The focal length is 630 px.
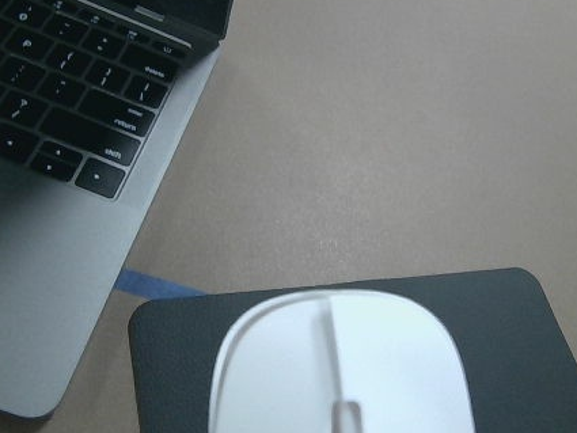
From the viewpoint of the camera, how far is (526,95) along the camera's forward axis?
0.410m

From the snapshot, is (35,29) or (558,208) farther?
(558,208)

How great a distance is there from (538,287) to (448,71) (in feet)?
0.493

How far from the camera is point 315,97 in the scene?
349mm

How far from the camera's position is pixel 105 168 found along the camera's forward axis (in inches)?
10.75

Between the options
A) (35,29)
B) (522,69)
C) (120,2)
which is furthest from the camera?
(522,69)

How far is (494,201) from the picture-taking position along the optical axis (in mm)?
349

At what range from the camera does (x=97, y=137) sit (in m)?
0.280

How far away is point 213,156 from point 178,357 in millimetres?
103

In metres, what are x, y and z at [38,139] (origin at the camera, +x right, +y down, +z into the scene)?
(-0.106, -0.033, 0.270)

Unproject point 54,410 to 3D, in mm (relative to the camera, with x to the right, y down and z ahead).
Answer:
(-82, 69, 221)

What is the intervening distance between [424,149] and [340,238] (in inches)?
3.39

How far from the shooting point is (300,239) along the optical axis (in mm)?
296

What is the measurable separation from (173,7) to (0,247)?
15.7 centimetres

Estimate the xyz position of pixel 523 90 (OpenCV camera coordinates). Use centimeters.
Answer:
(15.3, -8.2, 41.2)

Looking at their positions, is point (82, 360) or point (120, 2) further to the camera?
point (120, 2)

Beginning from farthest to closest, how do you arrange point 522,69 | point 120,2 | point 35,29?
point 522,69
point 120,2
point 35,29

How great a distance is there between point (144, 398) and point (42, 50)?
6.70 inches

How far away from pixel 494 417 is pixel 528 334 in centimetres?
5.1

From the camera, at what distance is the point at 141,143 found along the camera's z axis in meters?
0.288

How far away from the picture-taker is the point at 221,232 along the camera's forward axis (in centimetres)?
28.4

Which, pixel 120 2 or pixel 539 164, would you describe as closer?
pixel 120 2

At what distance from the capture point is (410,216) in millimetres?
325
